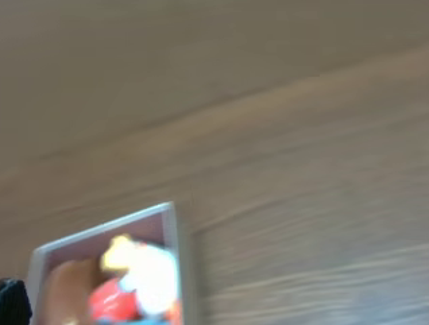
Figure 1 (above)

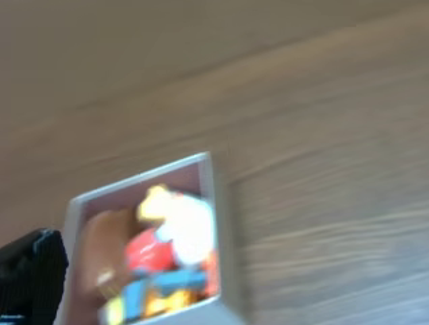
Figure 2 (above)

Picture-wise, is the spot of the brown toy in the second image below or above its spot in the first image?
Above
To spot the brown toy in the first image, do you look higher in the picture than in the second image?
No
